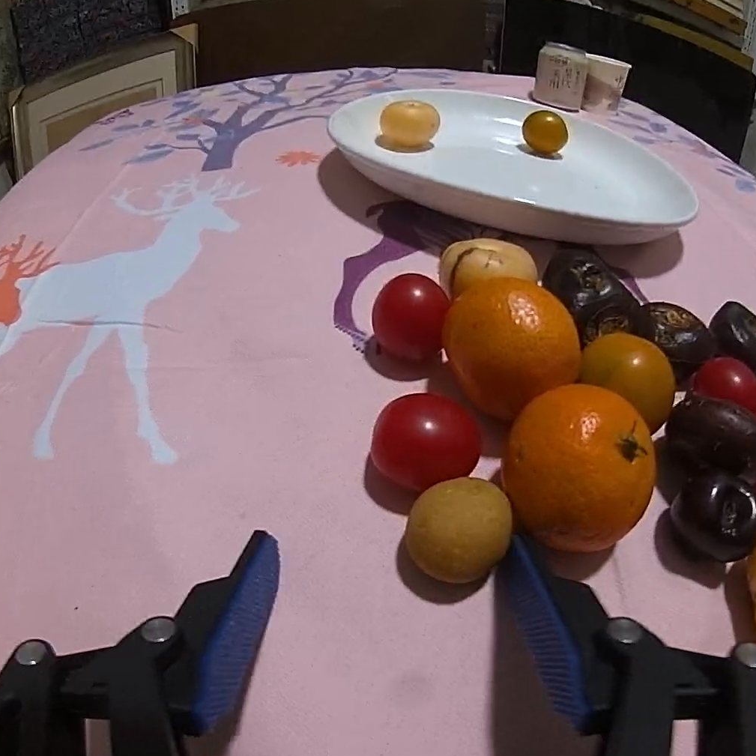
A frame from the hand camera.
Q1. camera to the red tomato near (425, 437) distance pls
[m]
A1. Roughly 0.124 m

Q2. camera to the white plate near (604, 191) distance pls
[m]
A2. Roughly 0.278 m

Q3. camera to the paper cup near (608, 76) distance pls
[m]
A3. Roughly 0.423 m

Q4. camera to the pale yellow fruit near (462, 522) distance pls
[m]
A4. Roughly 0.110 m

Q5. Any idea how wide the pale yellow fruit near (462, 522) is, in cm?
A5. Roughly 2.6 cm

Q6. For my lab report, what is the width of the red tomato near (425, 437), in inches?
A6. Roughly 1.2 in

